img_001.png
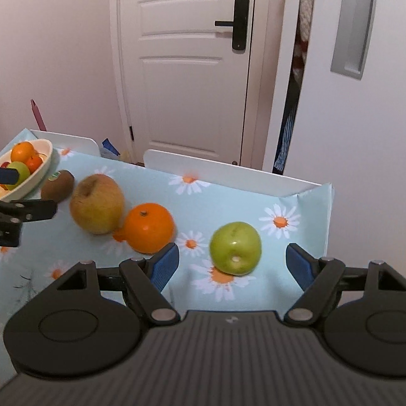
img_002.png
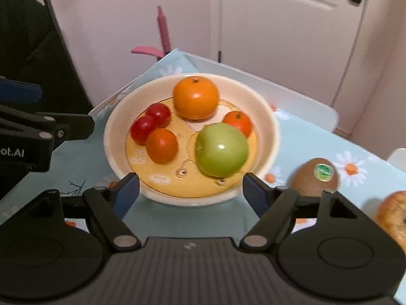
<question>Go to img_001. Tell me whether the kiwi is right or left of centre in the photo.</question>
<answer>left</answer>
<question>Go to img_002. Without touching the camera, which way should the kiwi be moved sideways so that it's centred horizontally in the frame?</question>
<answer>left</answer>
